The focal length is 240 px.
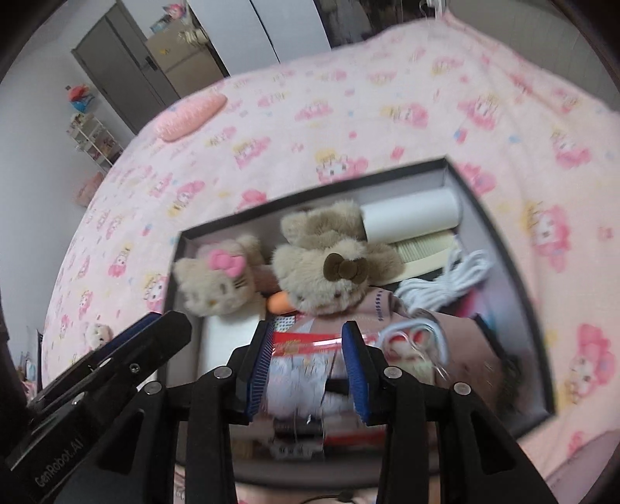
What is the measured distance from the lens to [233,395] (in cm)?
6.8

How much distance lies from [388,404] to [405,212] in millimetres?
177

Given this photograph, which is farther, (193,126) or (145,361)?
(193,126)

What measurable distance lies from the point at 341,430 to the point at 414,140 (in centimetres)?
40.0

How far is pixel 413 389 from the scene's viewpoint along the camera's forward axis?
2.60 inches

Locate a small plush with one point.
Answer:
(97, 333)

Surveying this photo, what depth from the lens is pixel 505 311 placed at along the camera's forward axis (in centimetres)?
13.8

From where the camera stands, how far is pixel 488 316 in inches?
6.49

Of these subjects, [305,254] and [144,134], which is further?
[144,134]

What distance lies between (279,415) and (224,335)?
0.10 m

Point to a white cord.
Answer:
[450, 285]

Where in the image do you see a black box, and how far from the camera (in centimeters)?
[500,237], 13.4 centimeters

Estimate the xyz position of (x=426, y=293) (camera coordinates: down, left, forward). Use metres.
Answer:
(0.022, -0.094, 0.171)

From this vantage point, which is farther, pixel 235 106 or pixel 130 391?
pixel 235 106

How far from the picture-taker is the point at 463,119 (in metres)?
0.28

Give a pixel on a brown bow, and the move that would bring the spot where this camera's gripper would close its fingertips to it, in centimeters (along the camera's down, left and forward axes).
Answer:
(333, 268), offset (-3.5, -1.8, 3.7)

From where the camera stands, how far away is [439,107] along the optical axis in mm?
322

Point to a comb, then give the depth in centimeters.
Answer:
(422,248), 21.3 centimeters

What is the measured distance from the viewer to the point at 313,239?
18.7 cm

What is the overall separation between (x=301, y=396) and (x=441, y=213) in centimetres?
20.1

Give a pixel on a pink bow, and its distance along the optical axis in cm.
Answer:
(228, 263), 19.0 cm

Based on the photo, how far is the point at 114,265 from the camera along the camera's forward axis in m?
0.43

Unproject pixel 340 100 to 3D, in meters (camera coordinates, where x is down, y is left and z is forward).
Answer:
(-0.367, -0.075, 0.437)
